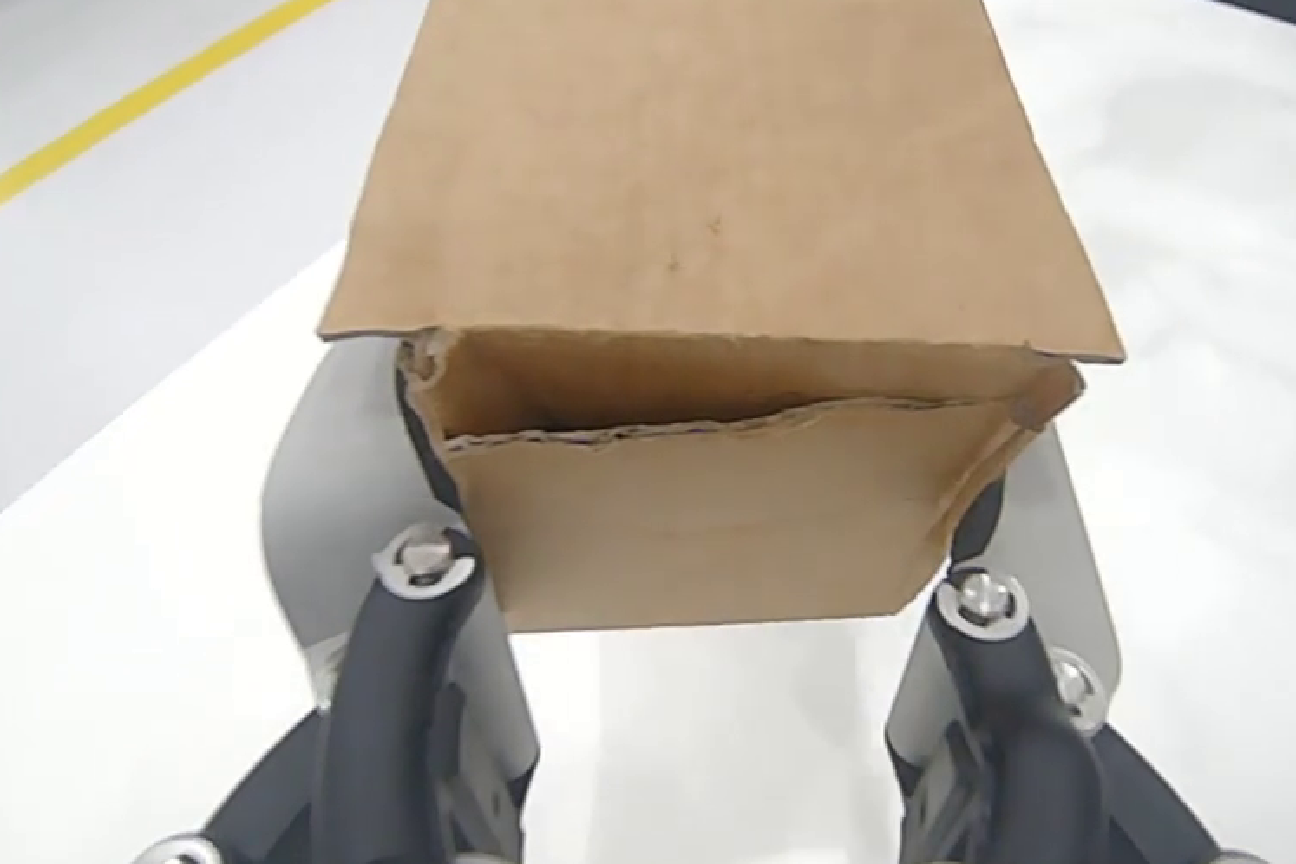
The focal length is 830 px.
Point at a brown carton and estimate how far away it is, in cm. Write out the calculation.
Position in the image: (722, 250)
Edge pixels: (339, 276), (1107, 310)
Size in pixels = √((1107 − 339)² + (310 − 276)²) = 769 px
Physical size ≈ 8.7 cm
Depth = focal length × physical size ÷ size in pixels = 830 × 8.7 ÷ 769 = 9.4 cm
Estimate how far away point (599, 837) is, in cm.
26.3
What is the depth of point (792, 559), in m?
0.130
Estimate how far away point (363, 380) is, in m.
0.104
